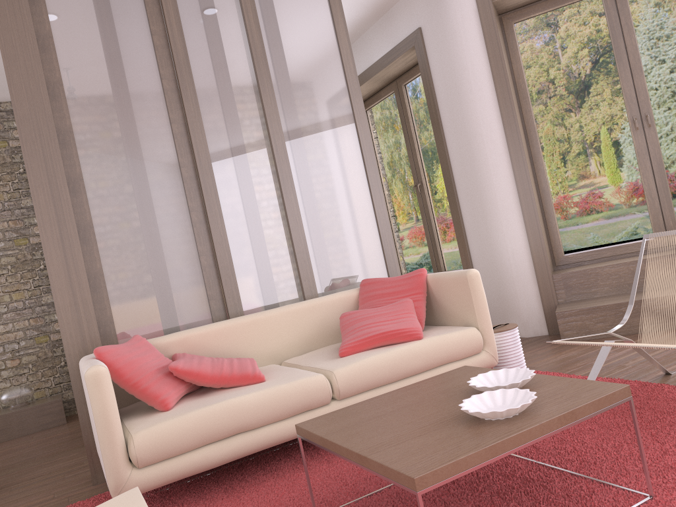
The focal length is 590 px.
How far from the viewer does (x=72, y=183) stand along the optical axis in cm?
358

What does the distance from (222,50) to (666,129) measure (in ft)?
11.5

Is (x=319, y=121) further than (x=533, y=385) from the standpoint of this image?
Yes

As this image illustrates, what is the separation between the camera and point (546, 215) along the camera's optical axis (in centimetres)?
507

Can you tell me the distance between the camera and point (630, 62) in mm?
4729

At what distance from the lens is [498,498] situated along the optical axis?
210cm

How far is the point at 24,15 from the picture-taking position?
3.46 meters

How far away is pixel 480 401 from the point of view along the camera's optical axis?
6.48ft

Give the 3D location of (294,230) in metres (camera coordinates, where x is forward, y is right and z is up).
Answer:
(4.08, -0.30, 0.16)

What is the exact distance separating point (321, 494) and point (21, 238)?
15.5 feet

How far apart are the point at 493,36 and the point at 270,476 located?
3.79 meters

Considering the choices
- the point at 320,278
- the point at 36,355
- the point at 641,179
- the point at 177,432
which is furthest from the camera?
the point at 36,355

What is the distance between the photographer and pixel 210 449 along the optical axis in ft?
8.80

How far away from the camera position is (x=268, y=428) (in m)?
2.81

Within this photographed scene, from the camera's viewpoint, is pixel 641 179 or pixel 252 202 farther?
pixel 641 179

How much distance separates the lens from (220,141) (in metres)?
3.98

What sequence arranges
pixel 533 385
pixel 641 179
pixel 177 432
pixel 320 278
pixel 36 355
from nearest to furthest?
pixel 533 385 → pixel 177 432 → pixel 320 278 → pixel 641 179 → pixel 36 355

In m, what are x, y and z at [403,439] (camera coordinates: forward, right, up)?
(1.84, 0.21, -0.58)

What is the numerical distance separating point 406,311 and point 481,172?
1.97 meters

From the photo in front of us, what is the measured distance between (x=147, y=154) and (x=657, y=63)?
3.98 m

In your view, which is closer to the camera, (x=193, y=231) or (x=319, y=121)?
(x=193, y=231)

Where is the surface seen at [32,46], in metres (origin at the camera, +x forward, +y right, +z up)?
(3.46, -1.81, 1.22)

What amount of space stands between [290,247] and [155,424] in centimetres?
178
